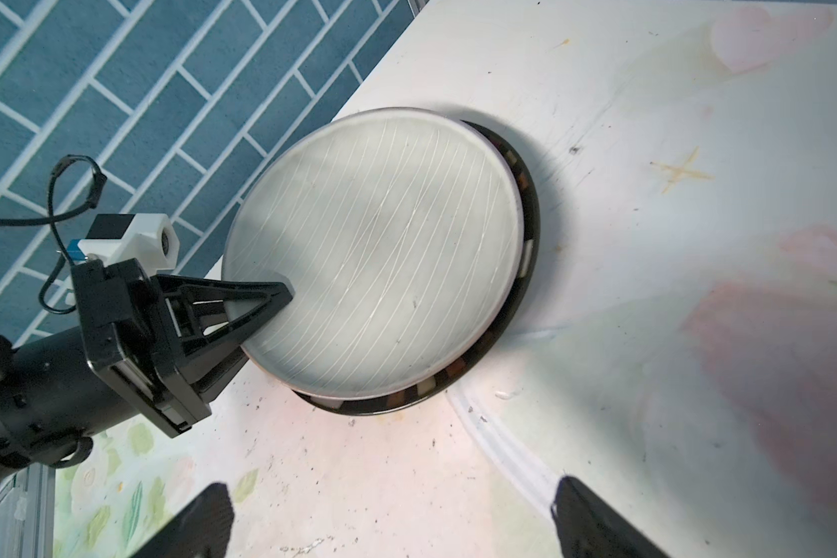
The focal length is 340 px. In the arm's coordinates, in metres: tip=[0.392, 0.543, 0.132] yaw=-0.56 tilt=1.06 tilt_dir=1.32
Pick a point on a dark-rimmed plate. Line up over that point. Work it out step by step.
Dark-rimmed plate: at (531, 208)
Going straight down, the gripper lands at: (484, 501)
Gap right in the image ≈ 0.058 m
Gap up in the image ≈ 0.143 m
Image right, in the arm's axes = (cos(yaw), sin(yaw)) = (cos(-0.56), sin(-0.56)) = (0.847, -0.531)
Image up, in the arm's axes = (-sin(yaw), cos(yaw)) = (0.531, 0.847)
Move = gap right * image right + gap up * image up = 0.058 * (0.847, -0.531) + 0.143 * (0.531, 0.847) = (0.125, 0.090) m
Target = tip + move = (0.392, 0.543) + (0.125, 0.090) = (0.517, 0.633) m
Distance to move = sqrt(0.125^2 + 0.090^2) = 0.154 m
Lined up to begin with (within 0.02 m)? 0.154 >= 0.02, so no
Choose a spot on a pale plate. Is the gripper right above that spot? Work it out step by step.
Pale plate: at (377, 250)
Going straight down, the gripper lands at: (484, 501)
Gap right in the image ≈ -0.043 m
Gap up in the image ≈ 0.144 m
Image right, in the arm's axes = (cos(yaw), sin(yaw)) = (cos(-0.56), sin(-0.56)) = (0.847, -0.531)
Image up, in the arm's axes = (-sin(yaw), cos(yaw)) = (0.531, 0.847)
Move = gap right * image right + gap up * image up = -0.043 * (0.847, -0.531) + 0.144 * (0.531, 0.847) = (0.040, 0.145) m
Target = tip + move = (0.392, 0.543) + (0.040, 0.145) = (0.432, 0.688) m
Distance to move = sqrt(0.040^2 + 0.145^2) = 0.150 m
Lined up (within 0.02 m)? 0.150 >= 0.02, so no
